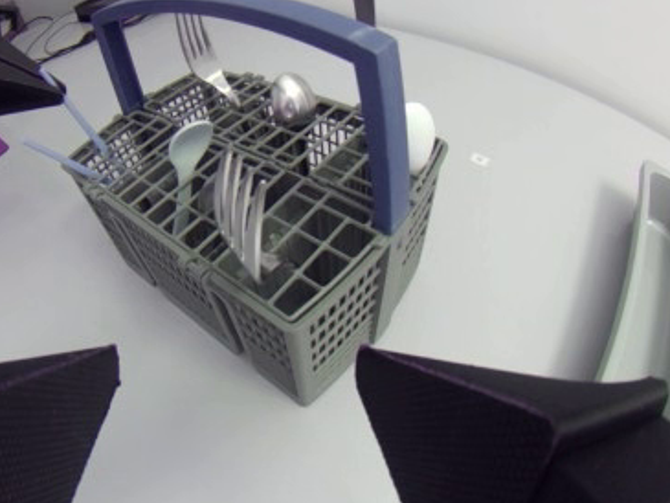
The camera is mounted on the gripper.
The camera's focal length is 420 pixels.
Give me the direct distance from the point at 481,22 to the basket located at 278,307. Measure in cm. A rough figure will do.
59 centimeters
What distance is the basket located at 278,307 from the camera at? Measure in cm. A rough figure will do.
17 centimeters
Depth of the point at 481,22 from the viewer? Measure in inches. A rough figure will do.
22 inches
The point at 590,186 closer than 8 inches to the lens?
No
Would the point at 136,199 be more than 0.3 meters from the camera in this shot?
No
